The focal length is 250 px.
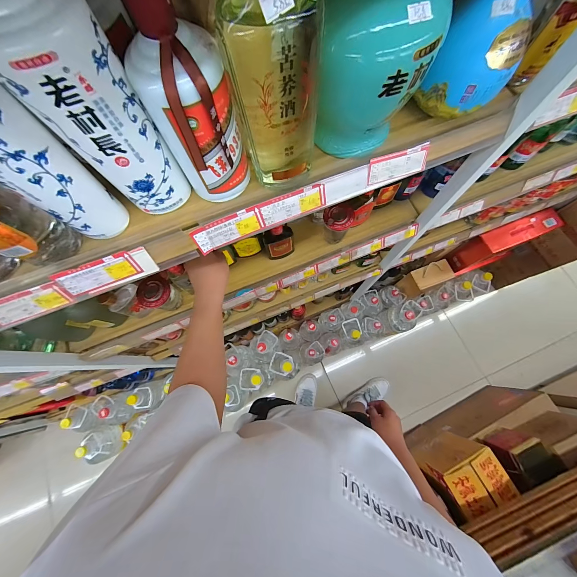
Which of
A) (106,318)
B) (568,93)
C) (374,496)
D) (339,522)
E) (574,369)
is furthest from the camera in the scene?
(574,369)

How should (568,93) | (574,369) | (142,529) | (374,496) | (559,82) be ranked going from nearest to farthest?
(142,529) < (374,496) < (559,82) < (568,93) < (574,369)

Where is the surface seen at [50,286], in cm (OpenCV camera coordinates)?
(-29.0, -0.2, 30.8)

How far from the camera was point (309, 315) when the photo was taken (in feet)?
4.807

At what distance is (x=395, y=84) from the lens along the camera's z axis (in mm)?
231

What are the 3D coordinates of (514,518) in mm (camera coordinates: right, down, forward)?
(602, 612, 674)

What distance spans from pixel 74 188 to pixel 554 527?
3.818 feet

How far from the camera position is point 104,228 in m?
0.304

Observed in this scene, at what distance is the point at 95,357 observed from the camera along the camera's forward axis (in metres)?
0.581

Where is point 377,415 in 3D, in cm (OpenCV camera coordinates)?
(21.9, 31.1, 62.1)

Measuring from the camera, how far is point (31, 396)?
83.6 centimetres

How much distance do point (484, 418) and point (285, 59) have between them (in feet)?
4.886

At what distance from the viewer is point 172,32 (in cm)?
18.2

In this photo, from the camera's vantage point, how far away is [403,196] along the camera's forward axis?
2.132 feet

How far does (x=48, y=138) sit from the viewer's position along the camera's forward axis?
209mm

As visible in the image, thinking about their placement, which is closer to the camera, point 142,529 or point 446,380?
point 142,529

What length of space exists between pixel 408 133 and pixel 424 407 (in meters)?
1.695

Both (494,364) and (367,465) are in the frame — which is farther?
(494,364)

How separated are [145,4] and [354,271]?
83.2 centimetres

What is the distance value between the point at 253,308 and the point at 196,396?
0.541 m

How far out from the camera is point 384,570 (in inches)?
7.31

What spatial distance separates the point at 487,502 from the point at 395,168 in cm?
106.8
